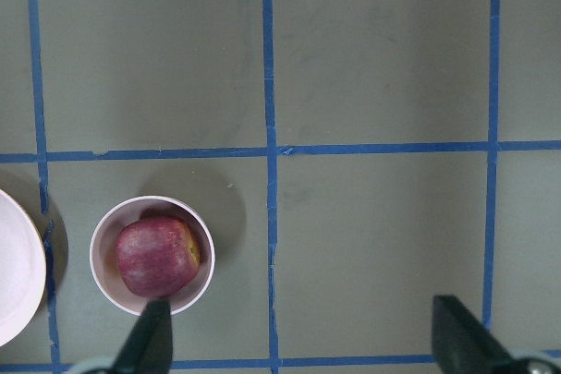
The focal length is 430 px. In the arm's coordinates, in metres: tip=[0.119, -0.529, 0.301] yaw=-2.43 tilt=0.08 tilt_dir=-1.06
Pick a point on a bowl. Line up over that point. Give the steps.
Bowl: at (7, 256)
Going straight down, the gripper lands at: (276, 201)
Offset right in the picture ≈ -0.290 m
Offset up in the picture ≈ -0.051 m
Picture right, in the arm's axes = (cos(yaw), sin(yaw)) = (cos(-2.43), sin(-2.43)) = (-0.757, -0.653)
Picture up, in the arm's axes = (-sin(yaw), cos(yaw)) = (0.653, -0.757)
Move = offset right × picture right + offset up × picture up = -0.290 × (-0.757, -0.653) + (-0.051) × (0.653, -0.757) = (0.186, 0.228) m
New position = tip + move = (0.119, -0.529) + (0.186, 0.228) = (0.305, -0.301) m
Distance to move = √(0.186² + 0.228²) = 0.294 m
Lined up already (within 0.02 m)? 0.294 ≥ 0.02, so no
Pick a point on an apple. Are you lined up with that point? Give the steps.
Apple: at (157, 249)
Going straight down, the gripper lands at: (276, 201)
Offset right in the picture ≈ -0.114 m
Offset up in the picture ≈ -0.034 m
Picture right, in the arm's axes = (cos(yaw), sin(yaw)) = (cos(-2.43), sin(-2.43)) = (-0.757, -0.653)
Picture up, in the arm's axes = (-sin(yaw), cos(yaw)) = (0.653, -0.757)
Move = offset right × picture right + offset up × picture up = -0.114 × (-0.757, -0.653) + (-0.034) × (0.653, -0.757) = (0.064, 0.100) m
New position = tip + move = (0.119, -0.529) + (0.064, 0.100) = (0.183, -0.429) m
Distance to move = √(0.064² + 0.100²) = 0.119 m
Lined up (within 0.02 m)? 0.119 ≥ 0.02, so no
